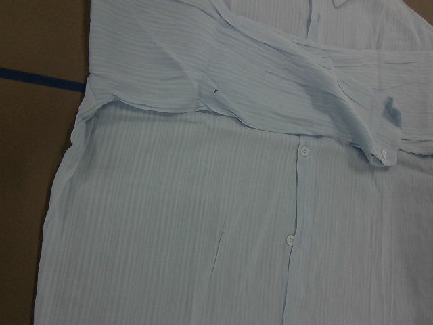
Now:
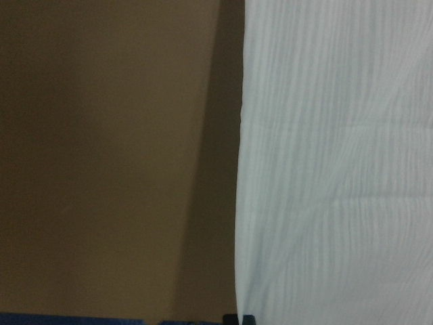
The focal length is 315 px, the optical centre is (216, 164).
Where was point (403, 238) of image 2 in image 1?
out of view
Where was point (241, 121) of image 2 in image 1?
out of view
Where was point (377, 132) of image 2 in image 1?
out of view
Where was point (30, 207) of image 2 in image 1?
out of view
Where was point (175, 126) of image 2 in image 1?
out of view
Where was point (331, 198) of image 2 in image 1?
out of view
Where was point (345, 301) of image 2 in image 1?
out of view
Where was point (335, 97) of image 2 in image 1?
out of view
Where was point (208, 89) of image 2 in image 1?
out of view
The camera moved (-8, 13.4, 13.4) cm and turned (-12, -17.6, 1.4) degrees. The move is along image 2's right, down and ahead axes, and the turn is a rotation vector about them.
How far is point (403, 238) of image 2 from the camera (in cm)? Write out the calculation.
In image 1: out of view, so can't triangulate
Estimated depth ≈ 22.4 cm
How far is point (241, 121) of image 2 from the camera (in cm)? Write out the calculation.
In image 1: out of view, so can't triangulate
Estimated depth ≈ 20.3 cm
